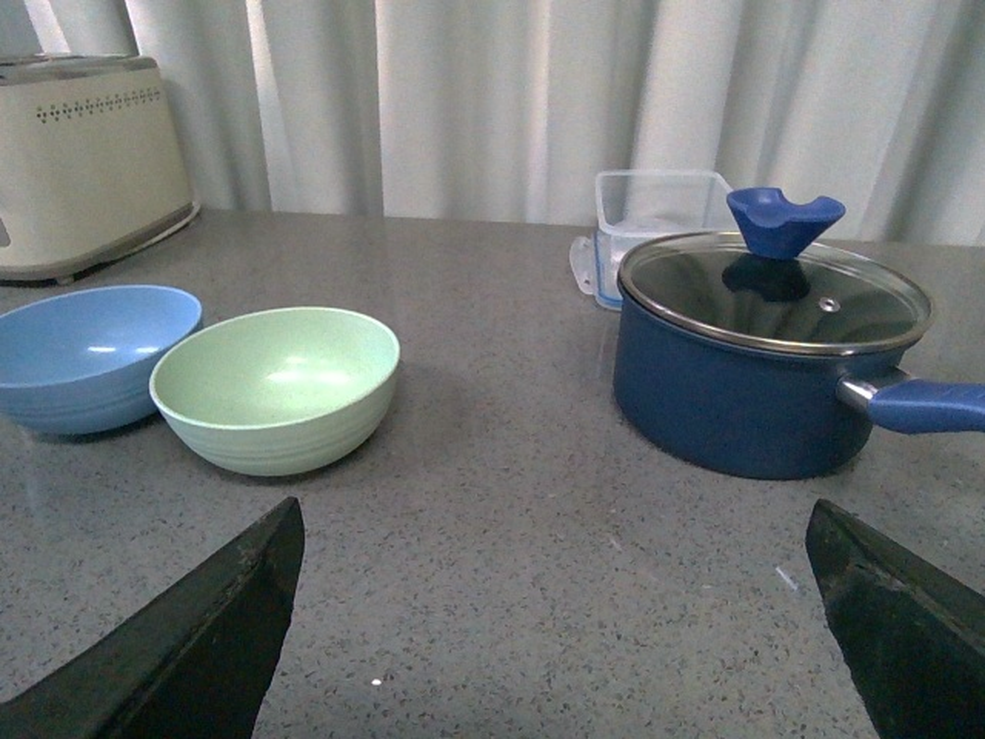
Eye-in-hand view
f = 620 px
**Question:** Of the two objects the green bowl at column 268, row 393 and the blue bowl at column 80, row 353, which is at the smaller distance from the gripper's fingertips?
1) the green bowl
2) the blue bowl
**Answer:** 1

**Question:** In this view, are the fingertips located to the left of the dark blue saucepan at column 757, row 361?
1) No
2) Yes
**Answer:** 2

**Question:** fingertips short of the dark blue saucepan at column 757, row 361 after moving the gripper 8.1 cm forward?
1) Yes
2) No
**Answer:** 1

